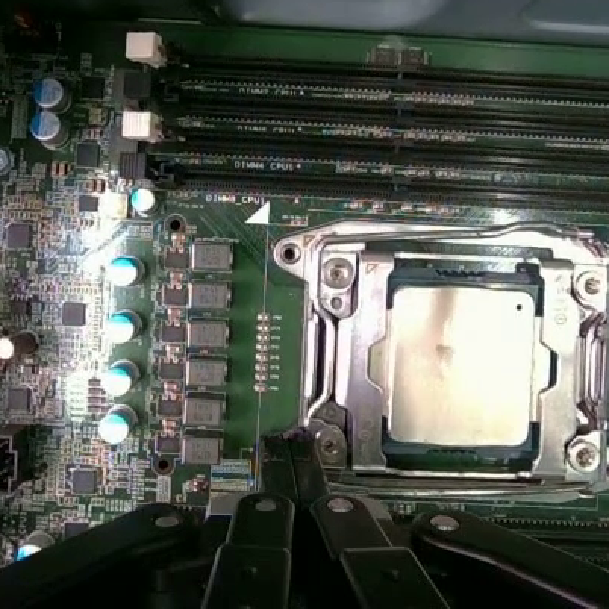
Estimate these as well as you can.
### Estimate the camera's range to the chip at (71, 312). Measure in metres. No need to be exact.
Approximately 0.17 metres

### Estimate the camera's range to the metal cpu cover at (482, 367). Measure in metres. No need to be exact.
Approximately 0.16 metres

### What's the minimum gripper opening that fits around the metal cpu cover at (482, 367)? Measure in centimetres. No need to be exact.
Approximately 8 centimetres

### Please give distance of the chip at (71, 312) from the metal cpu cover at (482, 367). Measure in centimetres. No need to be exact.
Approximately 11 centimetres

